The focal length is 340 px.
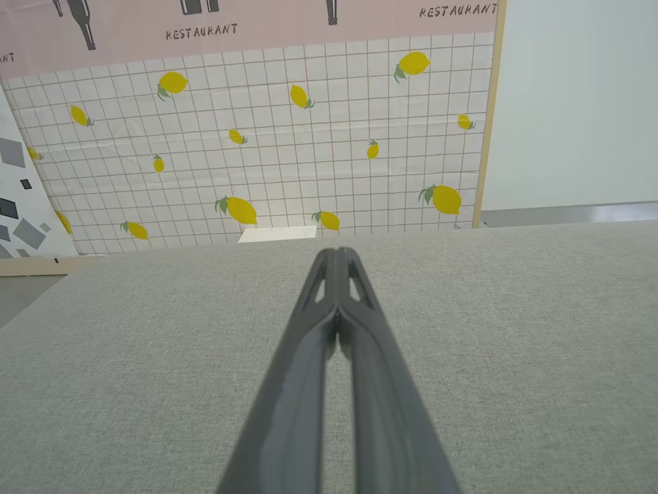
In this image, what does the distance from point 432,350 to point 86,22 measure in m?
1.03

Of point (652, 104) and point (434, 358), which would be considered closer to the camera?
point (434, 358)

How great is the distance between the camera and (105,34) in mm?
767

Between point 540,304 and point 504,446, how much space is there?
0.505 ft

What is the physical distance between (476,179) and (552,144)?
1.103ft

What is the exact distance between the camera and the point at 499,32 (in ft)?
2.50

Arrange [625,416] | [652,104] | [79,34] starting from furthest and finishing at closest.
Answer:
[652,104] > [79,34] > [625,416]

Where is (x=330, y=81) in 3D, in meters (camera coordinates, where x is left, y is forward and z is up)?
(0.000, 0.819, 0.411)

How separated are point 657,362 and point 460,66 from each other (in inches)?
30.01

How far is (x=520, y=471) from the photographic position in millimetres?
193

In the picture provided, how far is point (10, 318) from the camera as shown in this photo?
3.124 ft

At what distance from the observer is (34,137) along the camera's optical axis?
2.940 ft

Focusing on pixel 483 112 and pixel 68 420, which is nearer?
pixel 68 420

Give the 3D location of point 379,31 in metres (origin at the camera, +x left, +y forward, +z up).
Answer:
(-0.116, 0.764, 0.503)

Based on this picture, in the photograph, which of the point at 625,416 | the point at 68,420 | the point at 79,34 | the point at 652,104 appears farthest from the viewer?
the point at 652,104

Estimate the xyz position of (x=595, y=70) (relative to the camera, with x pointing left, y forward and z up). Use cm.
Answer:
(-76.0, 93.2, 50.5)

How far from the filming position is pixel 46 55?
2.590 feet

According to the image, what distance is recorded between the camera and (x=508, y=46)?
0.91 m

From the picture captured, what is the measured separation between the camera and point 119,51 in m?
0.79

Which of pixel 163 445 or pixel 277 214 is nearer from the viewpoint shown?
pixel 163 445

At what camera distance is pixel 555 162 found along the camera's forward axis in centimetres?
106.6

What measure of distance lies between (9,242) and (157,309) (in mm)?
1151

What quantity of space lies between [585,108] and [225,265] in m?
1.14
